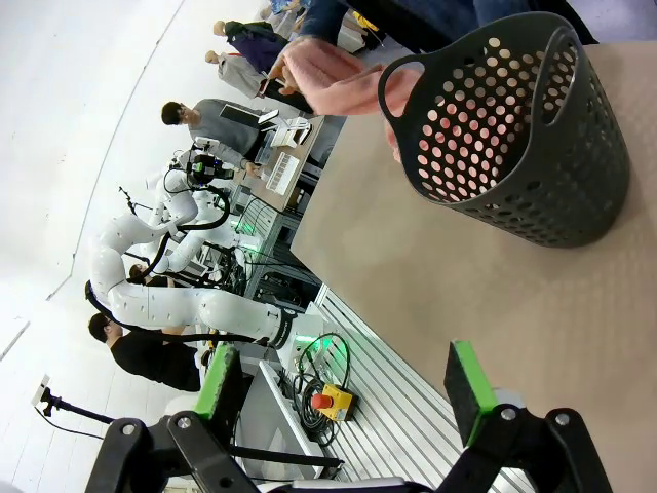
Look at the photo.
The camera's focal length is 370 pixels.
How far back from the lens is the basket located at (513,134)?
~0.467 m
How far back from the lens is the point at (119,92)?
~3.117 m
How far back from the lens is the point at (539,153)?
~0.250 m
